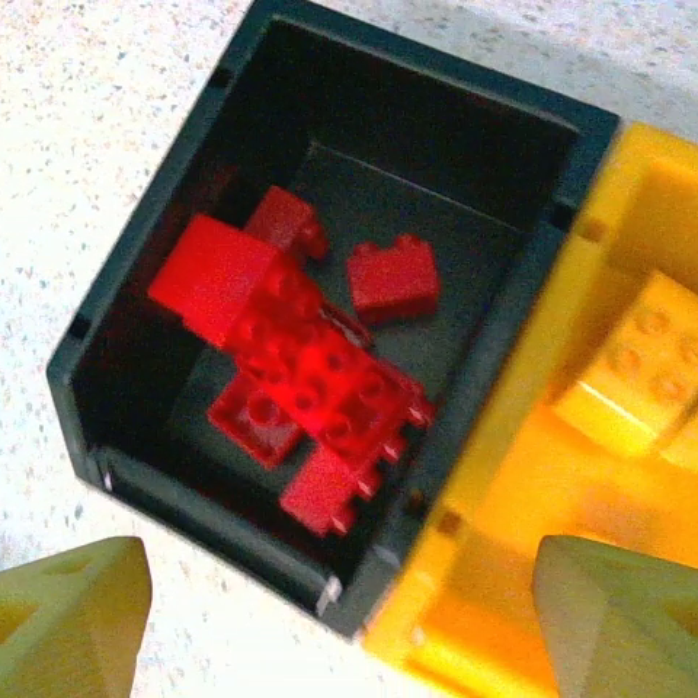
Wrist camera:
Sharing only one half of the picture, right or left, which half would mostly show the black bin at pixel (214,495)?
Left.
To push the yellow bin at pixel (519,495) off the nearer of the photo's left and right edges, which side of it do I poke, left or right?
Left.
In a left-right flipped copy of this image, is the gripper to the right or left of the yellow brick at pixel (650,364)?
Right.
